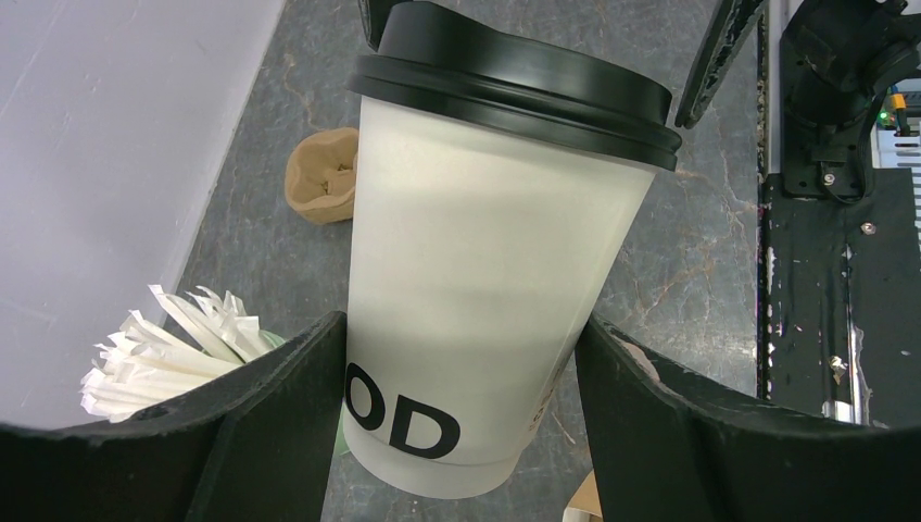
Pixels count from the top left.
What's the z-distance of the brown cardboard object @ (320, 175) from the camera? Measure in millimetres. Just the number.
575
